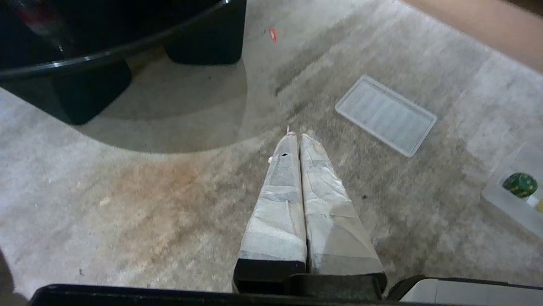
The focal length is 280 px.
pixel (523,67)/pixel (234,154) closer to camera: Pixel (234,154)
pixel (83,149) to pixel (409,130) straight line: 971 millimeters
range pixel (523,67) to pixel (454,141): 460 millimeters
